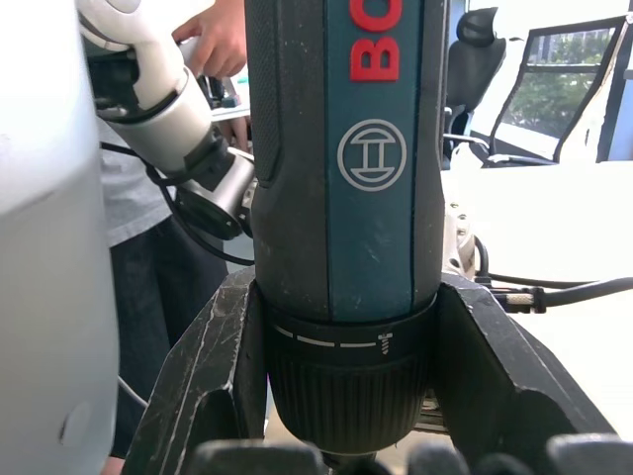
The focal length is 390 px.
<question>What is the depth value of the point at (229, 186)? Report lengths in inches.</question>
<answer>10.8 inches</answer>
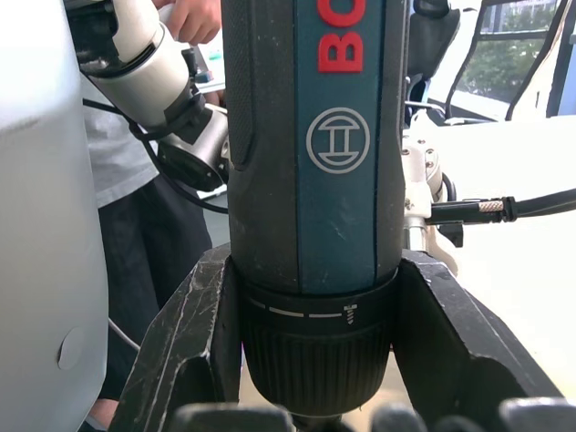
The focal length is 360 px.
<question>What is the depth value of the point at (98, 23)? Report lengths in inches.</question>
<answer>7.9 inches</answer>
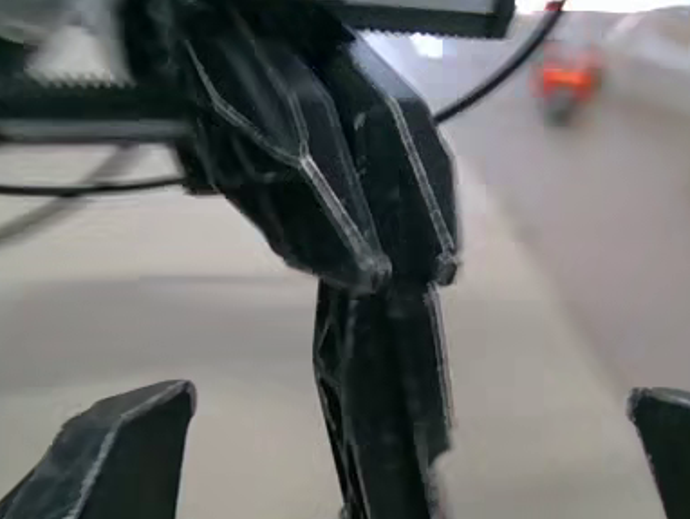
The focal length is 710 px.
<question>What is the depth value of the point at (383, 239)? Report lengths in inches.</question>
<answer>4.3 inches</answer>
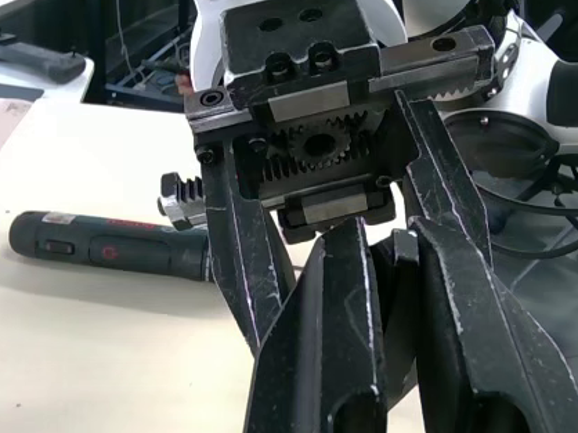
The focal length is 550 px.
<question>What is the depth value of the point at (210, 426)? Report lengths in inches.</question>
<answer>12.6 inches</answer>
